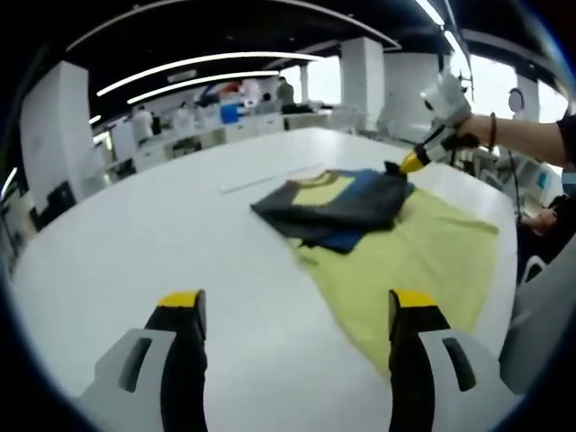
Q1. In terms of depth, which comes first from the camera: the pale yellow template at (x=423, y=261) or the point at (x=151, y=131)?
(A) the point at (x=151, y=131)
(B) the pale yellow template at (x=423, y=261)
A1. B

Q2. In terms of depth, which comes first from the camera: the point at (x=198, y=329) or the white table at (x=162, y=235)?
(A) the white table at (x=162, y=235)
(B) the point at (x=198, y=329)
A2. B

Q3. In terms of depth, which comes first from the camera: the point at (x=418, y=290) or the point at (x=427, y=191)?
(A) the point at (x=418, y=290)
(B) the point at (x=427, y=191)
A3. A

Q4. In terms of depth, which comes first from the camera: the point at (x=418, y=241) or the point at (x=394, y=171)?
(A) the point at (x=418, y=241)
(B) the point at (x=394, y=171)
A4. A

